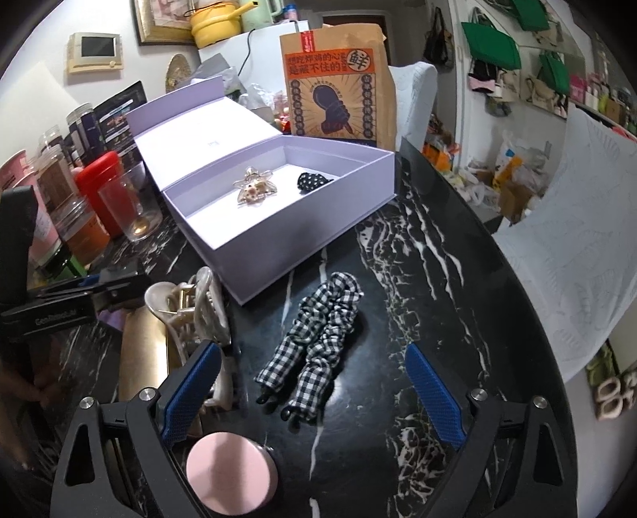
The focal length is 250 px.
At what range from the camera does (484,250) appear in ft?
0.650

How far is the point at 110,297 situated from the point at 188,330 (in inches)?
2.86

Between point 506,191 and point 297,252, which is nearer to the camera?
point 297,252

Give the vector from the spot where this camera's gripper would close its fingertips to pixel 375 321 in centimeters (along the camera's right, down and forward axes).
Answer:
(4.3, -0.1, 3.9)

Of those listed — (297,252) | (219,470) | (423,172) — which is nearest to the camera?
(219,470)

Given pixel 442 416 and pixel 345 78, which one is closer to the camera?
pixel 442 416

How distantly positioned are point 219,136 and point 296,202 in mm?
279

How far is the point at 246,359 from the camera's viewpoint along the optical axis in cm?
16.0

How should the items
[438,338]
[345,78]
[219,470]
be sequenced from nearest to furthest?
[219,470], [438,338], [345,78]

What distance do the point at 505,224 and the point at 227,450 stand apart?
60.86 inches

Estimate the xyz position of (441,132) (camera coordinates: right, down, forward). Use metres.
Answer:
(1.157, -1.260, 1.736)

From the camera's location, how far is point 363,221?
253 mm

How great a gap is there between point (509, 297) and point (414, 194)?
0.585 ft

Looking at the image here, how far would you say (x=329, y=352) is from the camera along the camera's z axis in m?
0.136

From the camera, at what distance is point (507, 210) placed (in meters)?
1.273

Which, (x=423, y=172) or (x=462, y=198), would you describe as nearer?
(x=462, y=198)

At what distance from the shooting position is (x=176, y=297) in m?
0.146

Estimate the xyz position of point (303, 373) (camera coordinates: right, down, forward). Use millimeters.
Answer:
(-6, 58, 130)

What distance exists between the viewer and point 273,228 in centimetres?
18.3

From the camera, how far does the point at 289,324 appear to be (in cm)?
17.8

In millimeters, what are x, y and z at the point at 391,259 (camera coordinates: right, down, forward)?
(68, -11, 208)

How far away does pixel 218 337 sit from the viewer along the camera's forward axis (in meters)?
0.155

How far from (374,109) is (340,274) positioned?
0.259 meters

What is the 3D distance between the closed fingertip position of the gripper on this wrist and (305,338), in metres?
0.017

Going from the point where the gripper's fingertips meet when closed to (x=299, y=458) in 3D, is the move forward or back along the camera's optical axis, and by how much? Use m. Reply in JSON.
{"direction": "back", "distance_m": 0.020}

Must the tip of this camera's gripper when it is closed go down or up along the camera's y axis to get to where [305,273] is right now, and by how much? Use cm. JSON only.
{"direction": "up", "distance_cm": 3.5}

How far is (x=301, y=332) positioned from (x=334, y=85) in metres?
0.331
